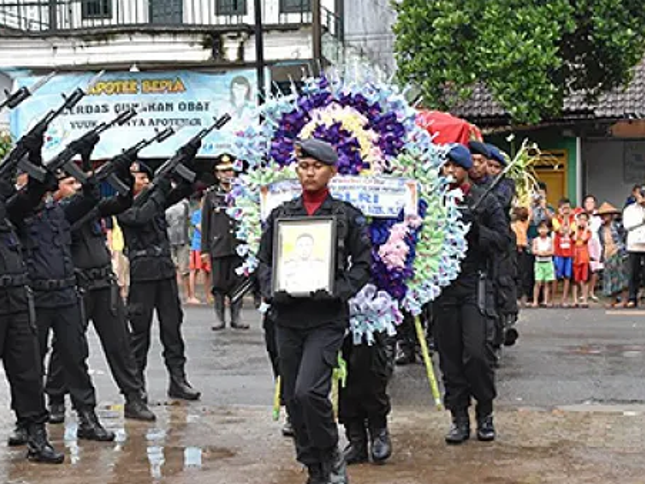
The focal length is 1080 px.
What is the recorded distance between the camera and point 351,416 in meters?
7.08

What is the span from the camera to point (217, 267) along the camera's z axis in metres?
13.8

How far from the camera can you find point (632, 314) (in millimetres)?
15131

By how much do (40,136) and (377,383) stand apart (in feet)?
9.11

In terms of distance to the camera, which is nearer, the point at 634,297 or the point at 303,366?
the point at 303,366

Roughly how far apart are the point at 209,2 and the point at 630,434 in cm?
1660

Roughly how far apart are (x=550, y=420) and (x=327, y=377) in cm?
288

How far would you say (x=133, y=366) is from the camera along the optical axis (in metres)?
8.73

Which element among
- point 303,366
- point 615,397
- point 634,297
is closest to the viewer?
point 303,366

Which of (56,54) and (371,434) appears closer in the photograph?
(371,434)

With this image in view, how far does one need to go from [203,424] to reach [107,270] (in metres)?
1.44

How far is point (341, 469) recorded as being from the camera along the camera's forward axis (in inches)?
246

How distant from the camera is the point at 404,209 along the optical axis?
6906 mm

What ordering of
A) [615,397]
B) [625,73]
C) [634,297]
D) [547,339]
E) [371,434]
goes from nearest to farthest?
1. [371,434]
2. [615,397]
3. [547,339]
4. [634,297]
5. [625,73]

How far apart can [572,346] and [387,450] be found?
18.2 ft

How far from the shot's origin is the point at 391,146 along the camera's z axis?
708 centimetres

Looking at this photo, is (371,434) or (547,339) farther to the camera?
(547,339)

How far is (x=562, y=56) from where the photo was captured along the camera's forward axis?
19.9 m

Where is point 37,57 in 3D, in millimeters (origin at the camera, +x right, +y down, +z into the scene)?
(-5963, -3858, 22587)

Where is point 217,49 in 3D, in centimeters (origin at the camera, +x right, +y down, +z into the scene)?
(-209, -384, 2142)

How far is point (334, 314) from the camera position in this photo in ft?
20.1

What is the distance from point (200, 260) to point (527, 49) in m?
6.63

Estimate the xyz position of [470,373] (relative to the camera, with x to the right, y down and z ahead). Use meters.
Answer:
(1.02, 0.91, 7.43)
